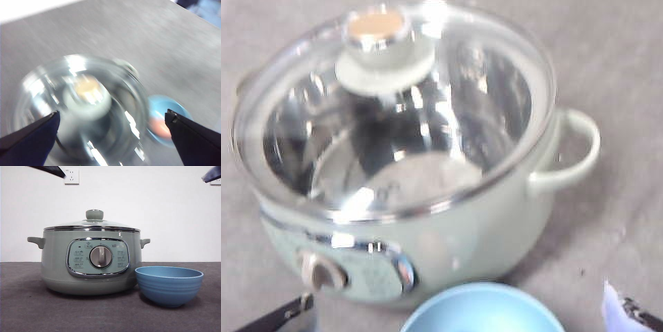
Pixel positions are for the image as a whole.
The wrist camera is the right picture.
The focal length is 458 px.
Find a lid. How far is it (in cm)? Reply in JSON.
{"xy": [397, 111], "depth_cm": 44.9}
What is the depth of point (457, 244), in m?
0.307
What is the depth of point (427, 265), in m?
0.311
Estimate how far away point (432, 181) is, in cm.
45.2
